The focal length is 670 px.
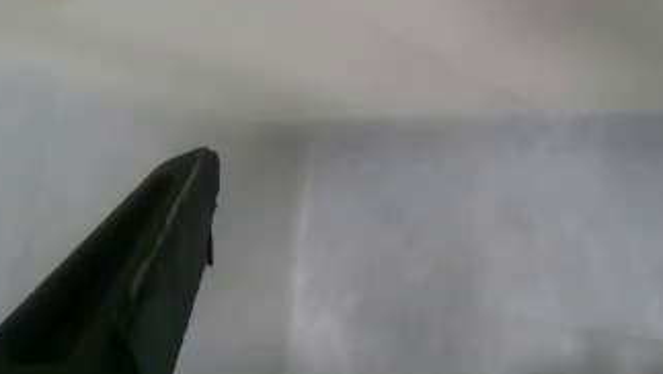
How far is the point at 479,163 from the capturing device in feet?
2.803

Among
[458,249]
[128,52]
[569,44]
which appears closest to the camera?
[569,44]

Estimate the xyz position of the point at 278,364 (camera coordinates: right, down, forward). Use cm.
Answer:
(-7.7, 26.4, 102.4)

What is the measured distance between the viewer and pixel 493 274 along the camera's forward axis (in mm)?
822

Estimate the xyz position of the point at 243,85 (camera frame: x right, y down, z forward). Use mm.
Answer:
(-85, -101, 682)

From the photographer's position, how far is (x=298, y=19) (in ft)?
1.472

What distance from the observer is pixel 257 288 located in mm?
993

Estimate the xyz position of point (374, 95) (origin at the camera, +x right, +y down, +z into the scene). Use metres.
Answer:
(0.042, -0.088, 0.648)

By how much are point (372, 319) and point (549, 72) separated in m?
0.535

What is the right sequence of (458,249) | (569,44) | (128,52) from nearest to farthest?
(569,44) → (128,52) → (458,249)

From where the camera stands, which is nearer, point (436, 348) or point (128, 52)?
point (128, 52)

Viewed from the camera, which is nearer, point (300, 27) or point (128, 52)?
point (300, 27)

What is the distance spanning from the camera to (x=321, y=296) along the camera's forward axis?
1021mm

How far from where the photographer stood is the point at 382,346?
36.63 inches

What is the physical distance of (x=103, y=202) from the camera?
2.743ft

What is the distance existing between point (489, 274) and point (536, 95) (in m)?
0.315

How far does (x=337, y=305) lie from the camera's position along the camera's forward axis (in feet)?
3.270

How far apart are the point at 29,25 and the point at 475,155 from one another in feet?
1.714

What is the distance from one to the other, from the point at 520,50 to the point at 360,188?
55.4 cm

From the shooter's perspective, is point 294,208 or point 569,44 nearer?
point 569,44

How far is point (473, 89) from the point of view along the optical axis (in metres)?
0.585

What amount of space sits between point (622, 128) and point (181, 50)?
477 millimetres

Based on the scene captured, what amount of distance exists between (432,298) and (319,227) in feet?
0.768
